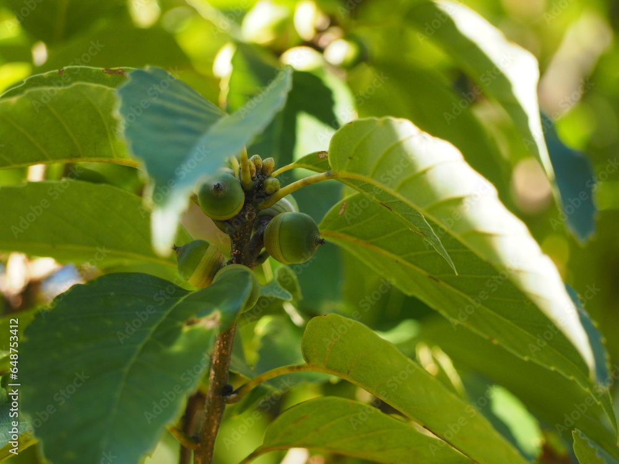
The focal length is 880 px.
the acorn cluster seen at x=263, y=221 depth from viewpoint: 24.5 centimetres
the green leaf seen at x=483, y=286 depth (from camera): 25.5 centimetres
the unripe acorn seen at x=292, y=237 camera depth: 23.3 centimetres
distance camera to point x=424, y=12: 37.1 centimetres
direct distance the acorn cluster seen at x=263, y=221–the green leaf seen at x=483, y=286: 6.7 centimetres
point x=337, y=230 distance from viewpoint: 27.2 centimetres
point x=123, y=234 observed depth: 28.2 centimetres
line length the unripe acorn seen at x=292, y=237 to point x=377, y=225: 4.1 centimetres
